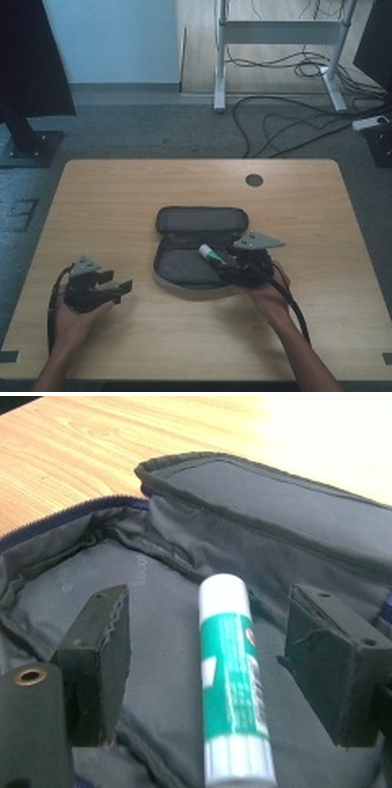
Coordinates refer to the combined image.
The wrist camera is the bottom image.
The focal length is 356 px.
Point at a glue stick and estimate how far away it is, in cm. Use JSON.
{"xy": [231, 672], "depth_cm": 14.4}
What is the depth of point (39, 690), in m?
0.063
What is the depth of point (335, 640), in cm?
7.5
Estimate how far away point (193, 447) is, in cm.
33.6
